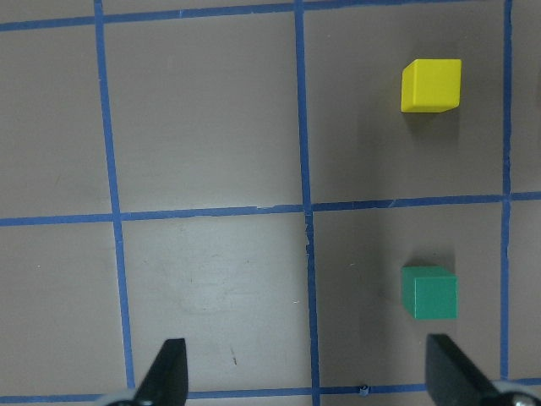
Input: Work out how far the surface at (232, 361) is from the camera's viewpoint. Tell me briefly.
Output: Somewhere near 50.5 centimetres.
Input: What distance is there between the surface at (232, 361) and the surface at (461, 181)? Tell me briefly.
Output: Looks like 36.4 centimetres.
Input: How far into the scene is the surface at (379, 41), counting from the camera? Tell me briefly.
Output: It's 46.3 centimetres away.
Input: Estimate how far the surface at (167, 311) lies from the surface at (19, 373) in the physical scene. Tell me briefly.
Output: That's roughly 21.9 centimetres.
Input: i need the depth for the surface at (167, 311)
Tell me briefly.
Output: Close to 50.1 centimetres.
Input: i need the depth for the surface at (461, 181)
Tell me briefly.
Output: I'd say 47.6 centimetres.
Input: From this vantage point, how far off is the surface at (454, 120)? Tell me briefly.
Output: Roughly 46.9 centimetres.
